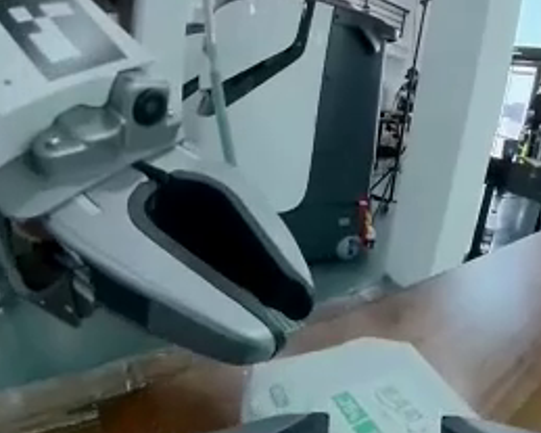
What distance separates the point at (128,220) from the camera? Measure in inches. 5.0 in
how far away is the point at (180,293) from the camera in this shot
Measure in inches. 4.5 in
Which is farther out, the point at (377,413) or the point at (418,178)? the point at (418,178)
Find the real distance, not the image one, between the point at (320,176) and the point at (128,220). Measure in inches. 43.6 in
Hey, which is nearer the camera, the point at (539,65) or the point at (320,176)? the point at (320,176)
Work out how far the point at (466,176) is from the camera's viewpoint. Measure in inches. 35.8 in
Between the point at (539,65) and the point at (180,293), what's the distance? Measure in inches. 271.2 in
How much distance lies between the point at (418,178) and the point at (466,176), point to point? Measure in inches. 6.8 in
